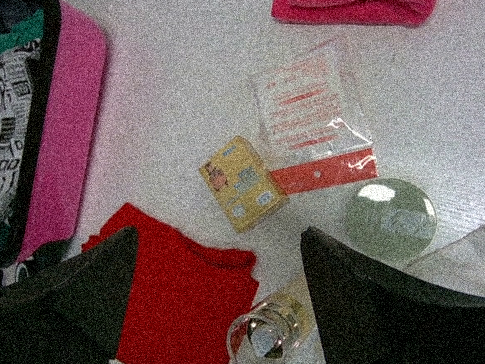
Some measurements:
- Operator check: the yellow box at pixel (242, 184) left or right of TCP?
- Right.
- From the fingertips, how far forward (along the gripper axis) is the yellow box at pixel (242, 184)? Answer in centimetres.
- Around 15.8 cm.
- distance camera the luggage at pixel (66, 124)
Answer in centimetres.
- Around 46.5 cm.
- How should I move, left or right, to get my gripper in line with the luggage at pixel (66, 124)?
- Left.
